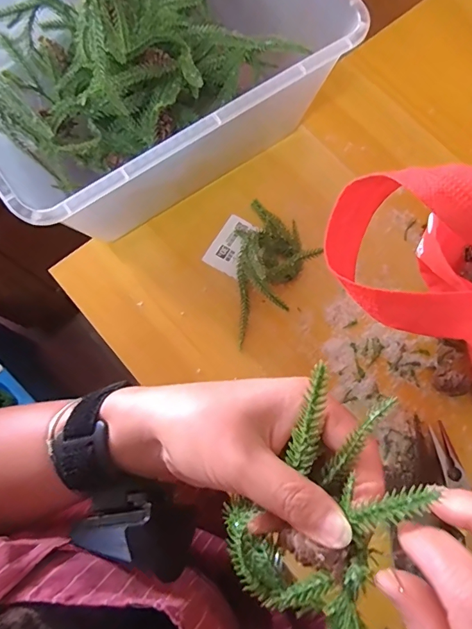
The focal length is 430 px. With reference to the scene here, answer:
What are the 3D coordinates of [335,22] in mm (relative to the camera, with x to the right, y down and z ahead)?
(80, -231, 340)

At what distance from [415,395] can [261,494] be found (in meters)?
0.25

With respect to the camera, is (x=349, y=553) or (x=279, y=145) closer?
(x=349, y=553)

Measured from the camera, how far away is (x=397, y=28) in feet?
1.63

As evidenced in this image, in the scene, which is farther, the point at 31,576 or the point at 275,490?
the point at 31,576

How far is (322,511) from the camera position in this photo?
0.554 ft

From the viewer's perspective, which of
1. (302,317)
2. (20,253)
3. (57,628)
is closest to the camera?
(57,628)

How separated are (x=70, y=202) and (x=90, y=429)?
5.94 inches

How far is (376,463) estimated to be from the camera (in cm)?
18.2

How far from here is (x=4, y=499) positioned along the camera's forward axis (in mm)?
275

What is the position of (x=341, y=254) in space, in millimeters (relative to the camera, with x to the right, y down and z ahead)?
(56, -31, 221)

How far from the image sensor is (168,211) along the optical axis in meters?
0.45

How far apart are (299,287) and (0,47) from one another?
1.267 ft

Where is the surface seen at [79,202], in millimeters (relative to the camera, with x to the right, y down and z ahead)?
(-101, -73, 299)

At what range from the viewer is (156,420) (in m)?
0.21

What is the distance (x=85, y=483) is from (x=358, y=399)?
23.4cm

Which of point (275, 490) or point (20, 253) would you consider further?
point (20, 253)

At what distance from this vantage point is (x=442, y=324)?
7.41 inches

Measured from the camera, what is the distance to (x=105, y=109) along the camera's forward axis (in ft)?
1.27

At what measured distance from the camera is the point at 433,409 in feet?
1.20

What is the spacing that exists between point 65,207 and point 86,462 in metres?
0.16

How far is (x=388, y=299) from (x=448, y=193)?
55 millimetres

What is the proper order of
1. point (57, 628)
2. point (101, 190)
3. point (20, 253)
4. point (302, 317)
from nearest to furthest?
point (57, 628) < point (101, 190) < point (302, 317) < point (20, 253)
